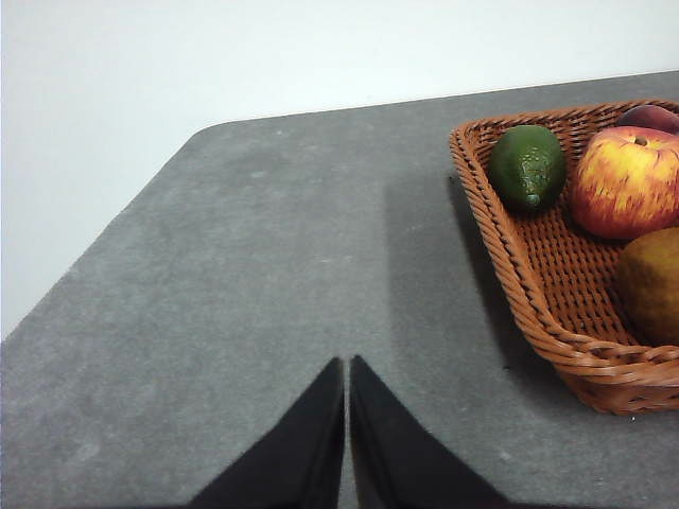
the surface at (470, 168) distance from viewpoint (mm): 350
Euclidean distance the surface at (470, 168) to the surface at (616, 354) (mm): 193
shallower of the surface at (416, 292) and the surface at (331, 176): surface at (416, 292)
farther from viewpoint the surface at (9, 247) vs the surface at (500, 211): surface at (9, 247)
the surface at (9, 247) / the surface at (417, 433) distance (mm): 969
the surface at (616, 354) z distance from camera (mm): 188
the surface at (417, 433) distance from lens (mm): 85
